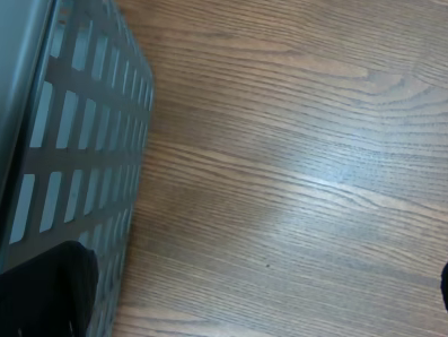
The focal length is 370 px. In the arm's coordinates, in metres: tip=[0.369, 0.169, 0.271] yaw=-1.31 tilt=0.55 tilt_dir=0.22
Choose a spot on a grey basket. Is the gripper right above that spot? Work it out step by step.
Grey basket: pixel (38, 156)
Spot straight below the gripper: (256, 195)
Offset right in the picture ~ -0.083 m
Offset up in the picture ~ 0.028 m
Picture right, in the arm's axes = (cos(yaw), sin(yaw)) = (cos(-1.31), sin(-1.31)) = (0.258, -0.966)
Picture up, in the arm's axes = (-sin(yaw), cos(yaw)) = (0.966, 0.258)
Move = offset right * picture right + offset up * picture up = -0.083 * (0.258, -0.966) + 0.028 * (0.966, 0.258) = (0.006, 0.087) m
Target = tip + move = (0.369, 0.169) + (0.006, 0.087) = (0.375, 0.256) m
Length of the move = sqrt(0.006**2 + 0.087**2) = 0.087 m
Lined up (within 0.02 m)? 0.087 >= 0.02, so no
